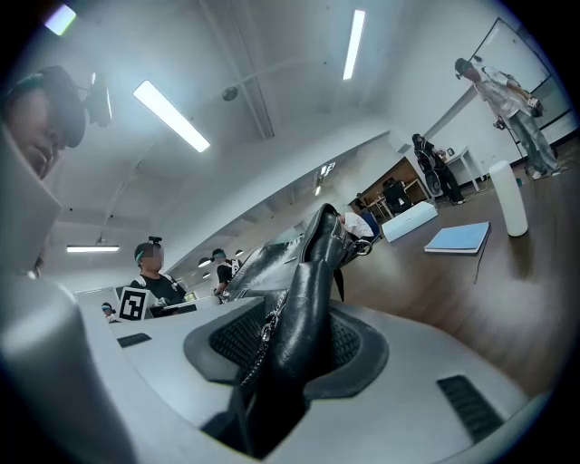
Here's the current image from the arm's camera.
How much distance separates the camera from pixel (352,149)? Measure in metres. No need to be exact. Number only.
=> 2.64
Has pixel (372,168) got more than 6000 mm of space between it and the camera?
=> No.
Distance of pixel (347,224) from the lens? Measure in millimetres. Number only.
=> 2131
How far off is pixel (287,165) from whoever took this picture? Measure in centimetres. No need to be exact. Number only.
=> 276
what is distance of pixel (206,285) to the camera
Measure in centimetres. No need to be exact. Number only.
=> 585
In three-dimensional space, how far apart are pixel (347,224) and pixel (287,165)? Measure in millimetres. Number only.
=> 1733
